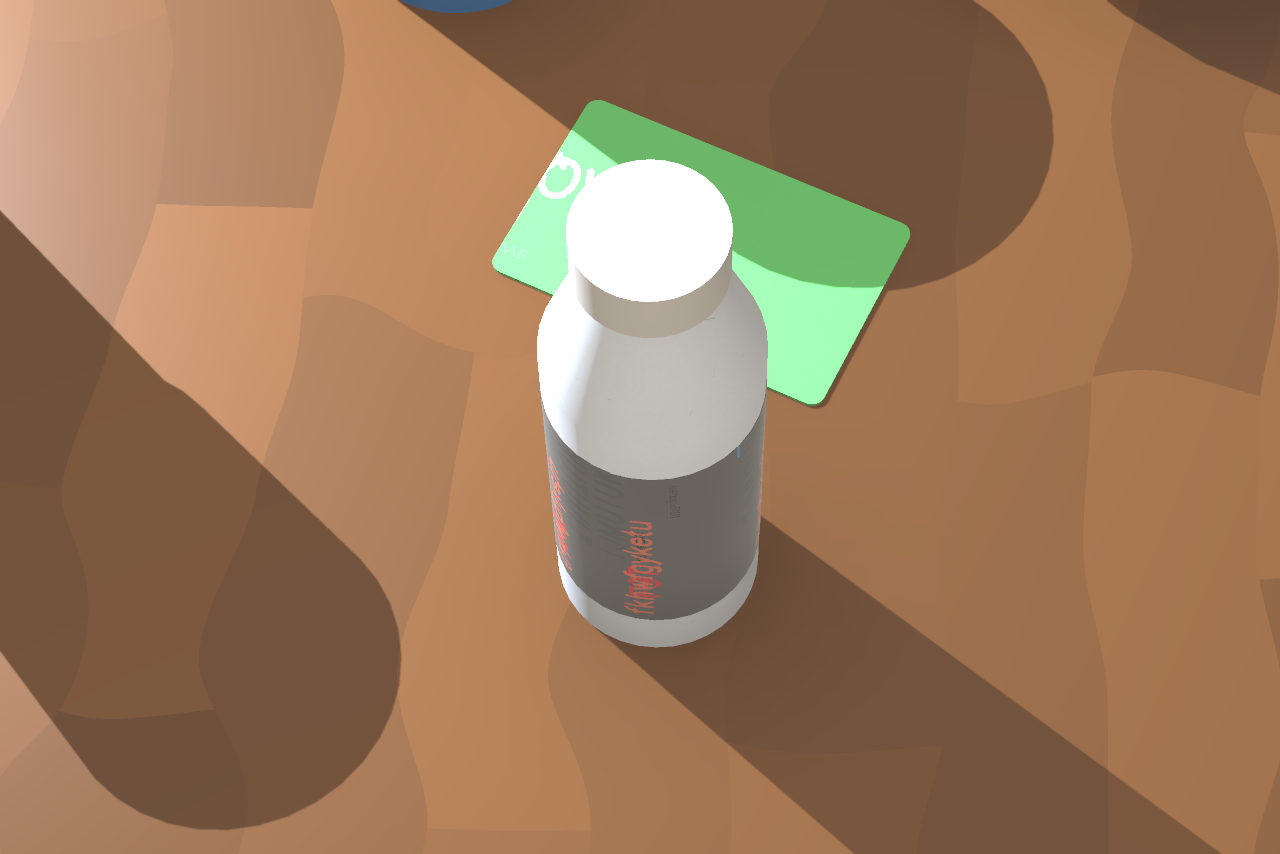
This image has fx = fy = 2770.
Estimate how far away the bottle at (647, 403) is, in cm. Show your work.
Real size ≈ 4.3 cm
Edges: (541, 403), (765, 403)
Size in pixels = 765 − 541 = 224 px
Depth = focal length × real size ÷ size in pixels = 2770 × 4.3 ÷ 224 = 53.2 cm
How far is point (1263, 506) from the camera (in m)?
0.62
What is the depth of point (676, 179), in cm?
50.1
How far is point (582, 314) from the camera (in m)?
0.51
